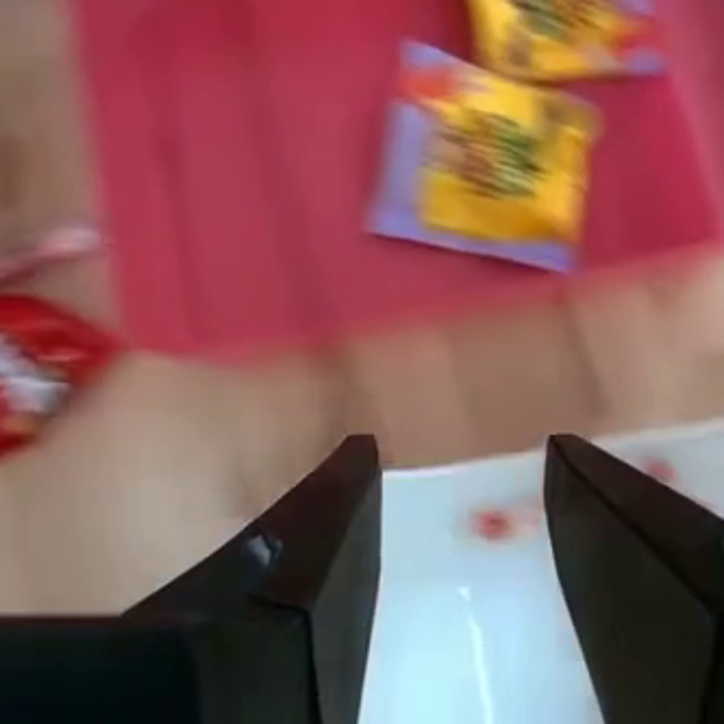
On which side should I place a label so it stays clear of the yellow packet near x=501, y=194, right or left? Left.
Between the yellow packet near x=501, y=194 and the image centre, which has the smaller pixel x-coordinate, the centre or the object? The centre.
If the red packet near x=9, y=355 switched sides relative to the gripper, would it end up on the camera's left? No.
